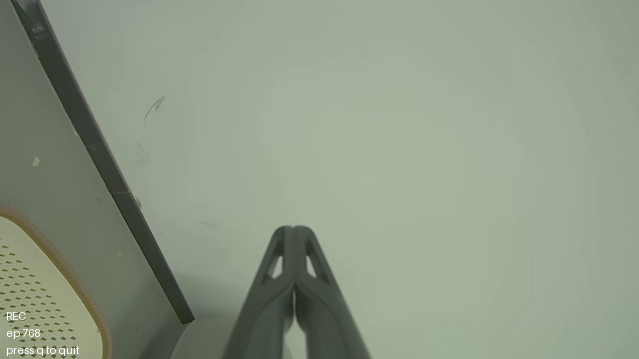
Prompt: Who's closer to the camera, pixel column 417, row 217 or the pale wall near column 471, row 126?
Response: the pale wall near column 471, row 126

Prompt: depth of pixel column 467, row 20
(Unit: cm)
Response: 45.6 cm

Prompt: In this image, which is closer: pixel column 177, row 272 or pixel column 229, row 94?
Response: pixel column 229, row 94

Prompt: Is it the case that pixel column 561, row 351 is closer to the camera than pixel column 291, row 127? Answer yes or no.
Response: no

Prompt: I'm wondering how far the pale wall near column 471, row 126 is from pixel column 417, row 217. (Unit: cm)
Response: 19.0 cm

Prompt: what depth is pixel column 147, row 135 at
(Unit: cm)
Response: 57.3 cm

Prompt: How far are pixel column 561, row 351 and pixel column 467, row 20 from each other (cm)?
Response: 78.0 cm

